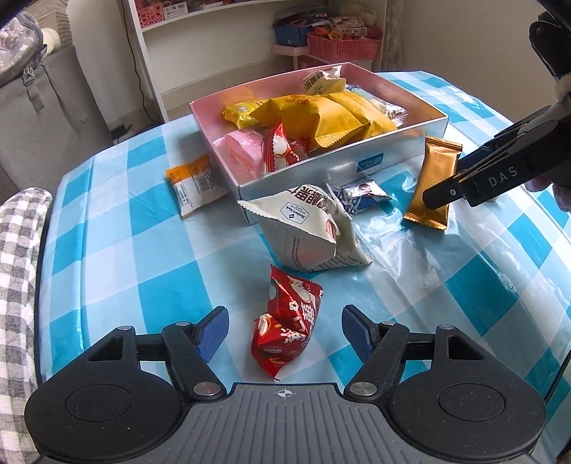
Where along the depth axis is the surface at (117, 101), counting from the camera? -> Along the camera's viewing axis, the surface at (117, 101) is 84.0 centimetres out.
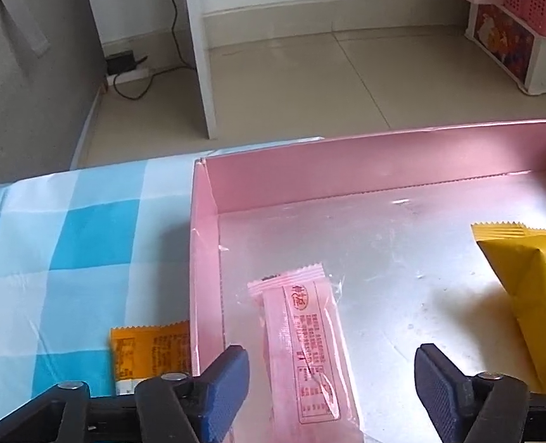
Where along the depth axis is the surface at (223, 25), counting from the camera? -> Along the camera's viewing axis, the surface at (223, 25) is 113.1 centimetres out.
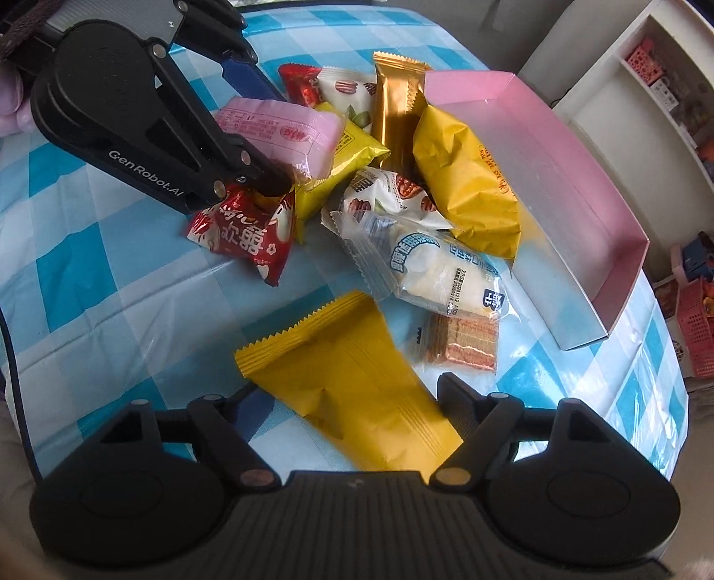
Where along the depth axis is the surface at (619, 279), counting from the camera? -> Along the camera's viewing axis, the surface at (619, 279) is 24.1 centimetres out.
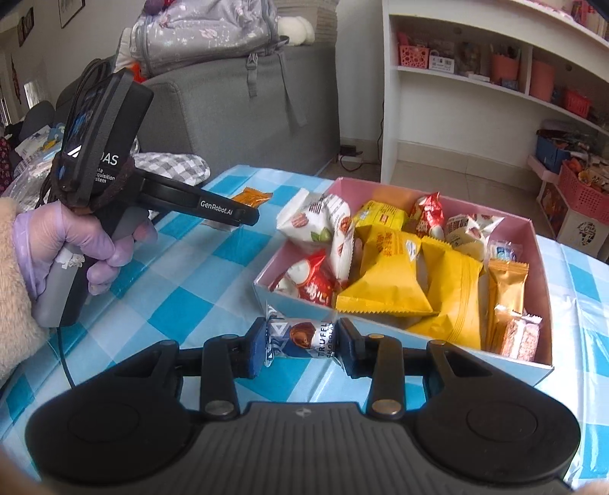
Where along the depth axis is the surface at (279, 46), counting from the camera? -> Along the camera's viewing axis, the surface at (279, 46) is 55.7 centimetres out.
